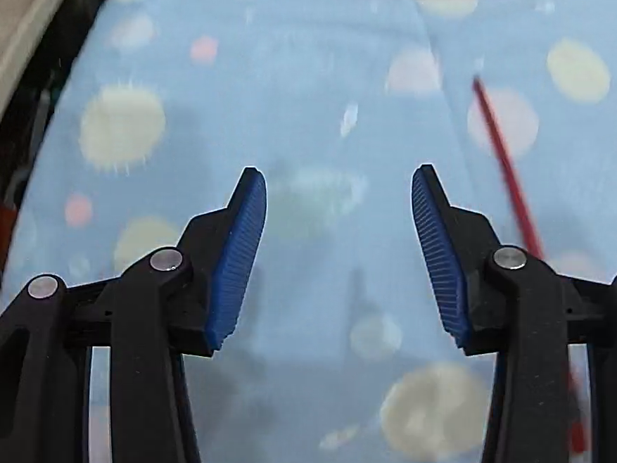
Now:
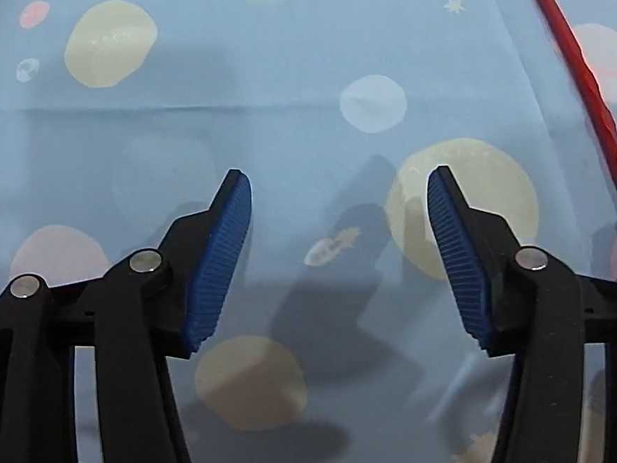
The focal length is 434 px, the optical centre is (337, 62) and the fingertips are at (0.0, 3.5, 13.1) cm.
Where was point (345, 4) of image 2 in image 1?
[357, 247]
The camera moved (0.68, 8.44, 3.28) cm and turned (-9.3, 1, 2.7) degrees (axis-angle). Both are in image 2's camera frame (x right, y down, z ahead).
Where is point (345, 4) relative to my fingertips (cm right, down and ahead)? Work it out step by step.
Match in image 1: (357, 247)
Lens distortion: too large to triangulate
Depth ≈ 18.6 cm
Right of the camera = (x − centre x) × depth ÷ focal length = (345 − 337) × 18.6 ÷ 434 = 0.3 cm
Down from the camera = (y − centre y) × depth ÷ focal length = (4 − 62) × 18.6 ÷ 434 = -2.5 cm
Offset = (right, down, depth) − fingertips = (0.3, -2.5, 18.6) − (0.0, 3.5, 13.1) = (0.3, -6.0, 5.5) cm
Between the fingers? no
